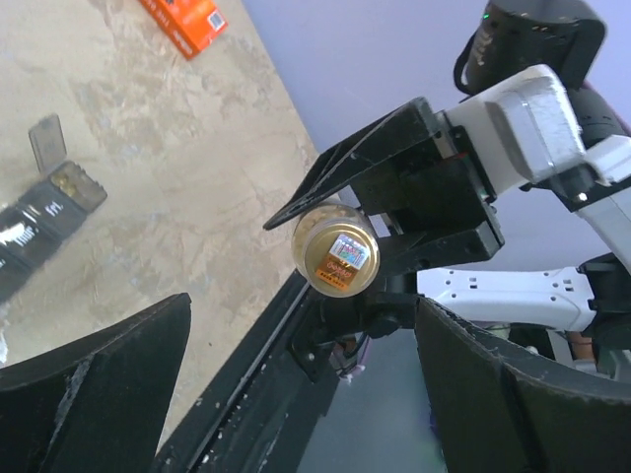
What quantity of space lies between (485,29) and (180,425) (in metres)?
0.388

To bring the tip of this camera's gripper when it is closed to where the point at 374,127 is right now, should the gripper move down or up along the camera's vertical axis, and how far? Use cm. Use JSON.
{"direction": "up", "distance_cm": 9.3}

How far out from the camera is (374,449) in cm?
57.2

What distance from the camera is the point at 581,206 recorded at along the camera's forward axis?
1.005 ft

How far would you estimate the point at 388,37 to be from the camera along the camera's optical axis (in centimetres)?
62.7

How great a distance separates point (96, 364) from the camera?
0.084 metres

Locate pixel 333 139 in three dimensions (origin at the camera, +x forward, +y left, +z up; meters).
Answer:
(0.737, -0.023, 0.192)

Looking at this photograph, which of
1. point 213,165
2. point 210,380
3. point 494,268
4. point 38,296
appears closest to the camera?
point 38,296

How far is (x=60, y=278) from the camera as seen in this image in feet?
0.942

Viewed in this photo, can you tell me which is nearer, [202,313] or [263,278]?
[202,313]

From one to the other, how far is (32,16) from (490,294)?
525 millimetres

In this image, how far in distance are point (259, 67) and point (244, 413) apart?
20.07 inches

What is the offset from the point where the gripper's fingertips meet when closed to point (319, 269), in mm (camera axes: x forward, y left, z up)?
(48, -7, 9)

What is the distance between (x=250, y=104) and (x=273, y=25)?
0.212m

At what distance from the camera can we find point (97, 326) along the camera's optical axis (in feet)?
0.983

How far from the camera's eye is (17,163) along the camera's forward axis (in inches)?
11.16

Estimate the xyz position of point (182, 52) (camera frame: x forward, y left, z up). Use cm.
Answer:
(46.7, 17.0, 22.9)

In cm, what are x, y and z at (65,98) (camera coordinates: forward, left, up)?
(32.9, 22.2, 12.2)

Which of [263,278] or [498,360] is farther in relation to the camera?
[263,278]

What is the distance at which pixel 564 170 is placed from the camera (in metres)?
0.172

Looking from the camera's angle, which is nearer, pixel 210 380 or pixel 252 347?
pixel 210 380

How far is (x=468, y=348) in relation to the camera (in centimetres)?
9.2

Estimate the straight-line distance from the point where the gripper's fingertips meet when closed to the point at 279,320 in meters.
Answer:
0.353

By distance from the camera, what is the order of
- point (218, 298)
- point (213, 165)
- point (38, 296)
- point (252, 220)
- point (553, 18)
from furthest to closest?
point (252, 220) → point (213, 165) → point (218, 298) → point (38, 296) → point (553, 18)

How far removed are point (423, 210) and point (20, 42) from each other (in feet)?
1.140

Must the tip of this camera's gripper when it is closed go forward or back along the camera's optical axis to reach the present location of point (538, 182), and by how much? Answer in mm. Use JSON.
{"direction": "forward", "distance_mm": 31}

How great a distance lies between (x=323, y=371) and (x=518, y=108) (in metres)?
0.430
